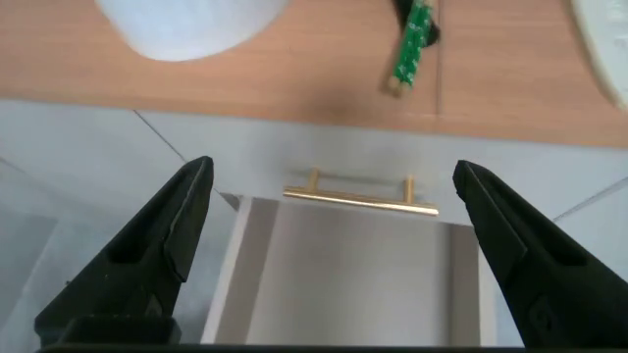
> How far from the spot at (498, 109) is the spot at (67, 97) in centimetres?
30.4 cm
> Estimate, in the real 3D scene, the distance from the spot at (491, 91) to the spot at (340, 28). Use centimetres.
11.5 cm
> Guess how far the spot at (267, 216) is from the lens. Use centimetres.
57.1 cm
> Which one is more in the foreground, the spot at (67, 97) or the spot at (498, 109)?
The spot at (498, 109)
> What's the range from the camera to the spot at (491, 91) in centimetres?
19.0 cm
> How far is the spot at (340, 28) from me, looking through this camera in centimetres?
23.9 cm
